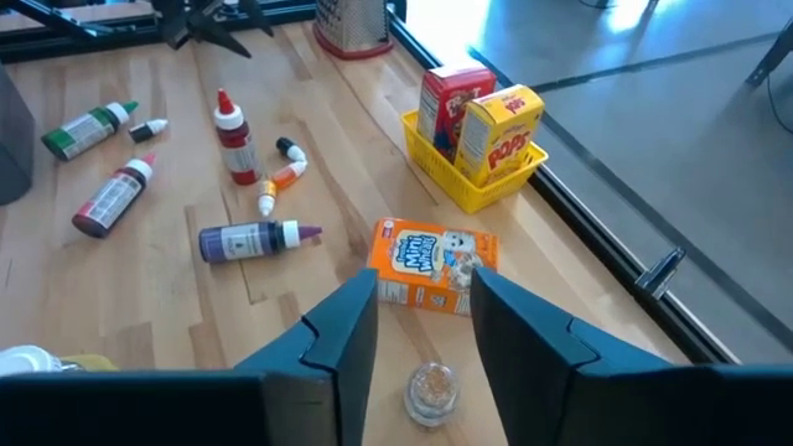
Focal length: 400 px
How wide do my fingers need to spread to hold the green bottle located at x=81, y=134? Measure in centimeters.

3.7 cm, roughly.

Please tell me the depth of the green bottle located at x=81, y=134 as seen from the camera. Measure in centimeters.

Roughly 49.5 cm from the viewpoint.

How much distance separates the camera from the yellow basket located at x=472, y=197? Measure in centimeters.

Somewhere near 44.8 cm.

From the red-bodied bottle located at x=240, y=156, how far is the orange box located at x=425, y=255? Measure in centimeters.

Approximately 23.9 cm.

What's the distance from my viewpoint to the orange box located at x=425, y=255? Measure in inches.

15.1 in.

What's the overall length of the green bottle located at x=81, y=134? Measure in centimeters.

12.2 cm.

